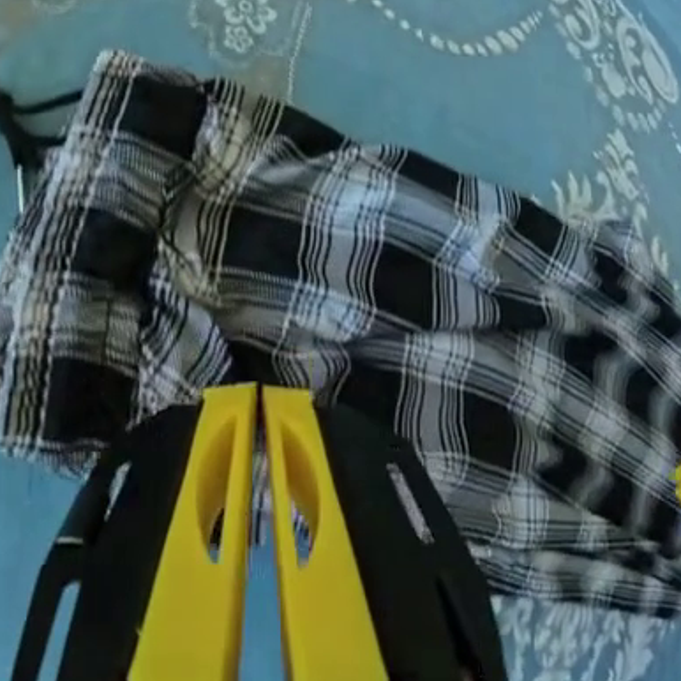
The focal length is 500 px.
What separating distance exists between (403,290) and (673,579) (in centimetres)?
31.7

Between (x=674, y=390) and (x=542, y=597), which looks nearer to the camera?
(x=542, y=597)

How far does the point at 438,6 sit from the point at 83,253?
11.51 inches

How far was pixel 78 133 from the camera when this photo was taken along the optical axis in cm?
17.1

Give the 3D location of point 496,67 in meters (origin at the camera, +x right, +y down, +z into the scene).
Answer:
(0.112, -0.188, 0.316)

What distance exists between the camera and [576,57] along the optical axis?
35.9 cm

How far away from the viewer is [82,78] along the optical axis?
0.209 metres

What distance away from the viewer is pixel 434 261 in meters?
0.255

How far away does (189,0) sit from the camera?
238 mm

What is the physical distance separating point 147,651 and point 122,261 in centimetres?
15.2

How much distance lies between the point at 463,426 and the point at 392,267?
0.085 metres

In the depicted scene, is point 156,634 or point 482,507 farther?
point 482,507

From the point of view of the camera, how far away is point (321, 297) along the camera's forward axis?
0.744 ft

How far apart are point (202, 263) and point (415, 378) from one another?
0.371 feet

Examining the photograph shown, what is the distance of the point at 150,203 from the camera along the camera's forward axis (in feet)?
0.612

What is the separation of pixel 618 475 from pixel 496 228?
7.00 inches

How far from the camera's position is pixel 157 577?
0.224ft

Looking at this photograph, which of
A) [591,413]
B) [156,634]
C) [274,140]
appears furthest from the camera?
[591,413]

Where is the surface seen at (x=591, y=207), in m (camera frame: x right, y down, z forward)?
(0.180, -0.097, 0.333)

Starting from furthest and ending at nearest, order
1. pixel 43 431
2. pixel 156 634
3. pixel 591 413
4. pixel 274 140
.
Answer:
pixel 591 413, pixel 274 140, pixel 43 431, pixel 156 634

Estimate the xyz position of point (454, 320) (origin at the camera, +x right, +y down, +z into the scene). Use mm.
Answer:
(58, -11, 254)

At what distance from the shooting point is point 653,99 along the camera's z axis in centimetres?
40.1
